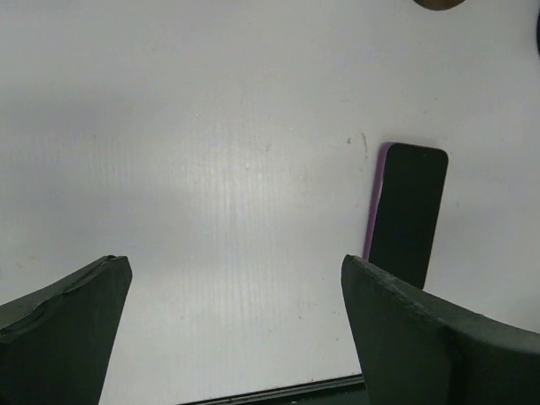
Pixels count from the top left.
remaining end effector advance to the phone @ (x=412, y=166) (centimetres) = 18.8
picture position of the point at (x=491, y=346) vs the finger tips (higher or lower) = lower
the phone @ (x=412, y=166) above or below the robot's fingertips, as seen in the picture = above
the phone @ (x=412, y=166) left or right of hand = right
